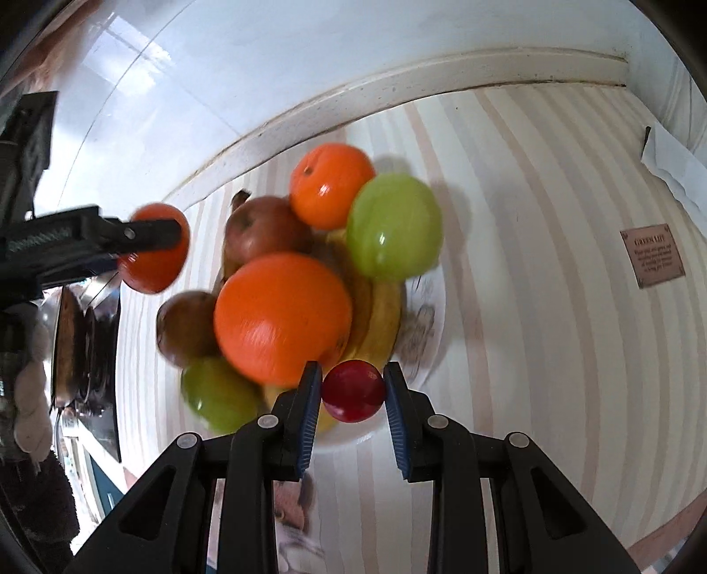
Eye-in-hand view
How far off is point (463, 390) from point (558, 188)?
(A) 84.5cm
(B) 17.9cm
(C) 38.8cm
(B) 17.9cm
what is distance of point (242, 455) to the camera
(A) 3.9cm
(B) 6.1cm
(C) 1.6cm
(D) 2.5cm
(B) 6.1cm
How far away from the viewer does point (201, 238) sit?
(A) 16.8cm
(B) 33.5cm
(B) 33.5cm
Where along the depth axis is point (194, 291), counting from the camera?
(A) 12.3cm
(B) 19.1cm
(B) 19.1cm
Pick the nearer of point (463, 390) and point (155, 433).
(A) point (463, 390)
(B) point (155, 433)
(A) point (463, 390)
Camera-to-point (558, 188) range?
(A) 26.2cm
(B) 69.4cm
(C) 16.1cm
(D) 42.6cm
(C) 16.1cm
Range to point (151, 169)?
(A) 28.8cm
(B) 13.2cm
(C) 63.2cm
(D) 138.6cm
(A) 28.8cm
